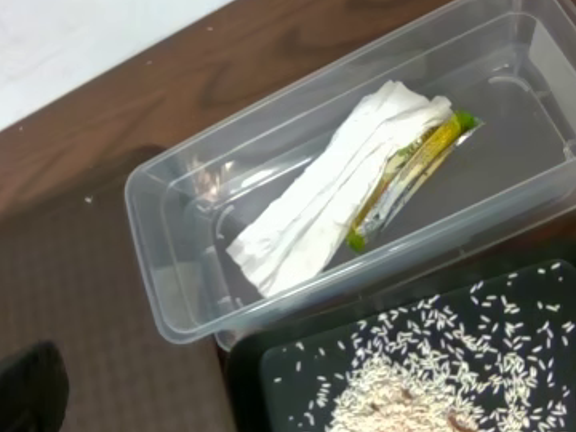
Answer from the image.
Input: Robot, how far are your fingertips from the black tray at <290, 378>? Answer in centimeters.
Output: 32.3
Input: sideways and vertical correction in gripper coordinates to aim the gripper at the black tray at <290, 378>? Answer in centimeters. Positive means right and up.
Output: (-2.1, -22.1)
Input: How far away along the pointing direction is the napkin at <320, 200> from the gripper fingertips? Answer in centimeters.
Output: 30.0
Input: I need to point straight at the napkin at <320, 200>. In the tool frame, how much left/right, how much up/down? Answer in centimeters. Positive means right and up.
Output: (+0.2, -10.1)
